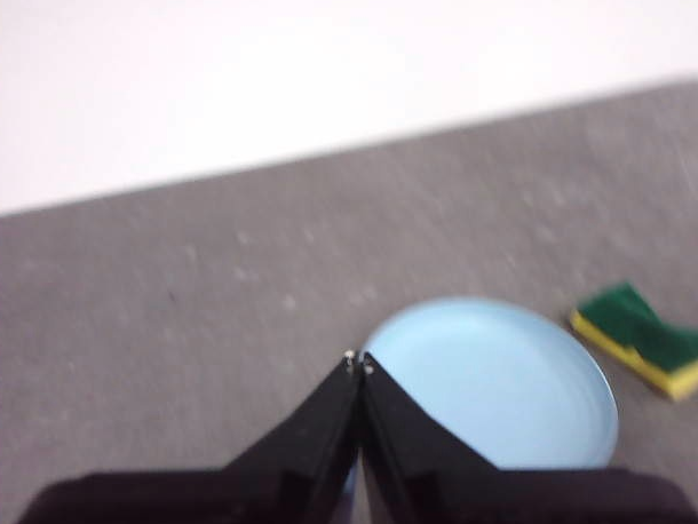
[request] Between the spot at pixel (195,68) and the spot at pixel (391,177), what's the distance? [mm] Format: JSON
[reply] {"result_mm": 309}
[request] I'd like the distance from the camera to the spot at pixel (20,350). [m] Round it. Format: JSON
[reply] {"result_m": 0.51}
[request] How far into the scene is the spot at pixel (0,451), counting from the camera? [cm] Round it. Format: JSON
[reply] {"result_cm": 42}
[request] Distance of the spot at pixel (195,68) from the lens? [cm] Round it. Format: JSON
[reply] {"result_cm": 71}
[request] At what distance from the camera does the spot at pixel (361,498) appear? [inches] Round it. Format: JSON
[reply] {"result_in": 15}
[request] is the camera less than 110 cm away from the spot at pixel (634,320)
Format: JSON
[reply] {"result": true}
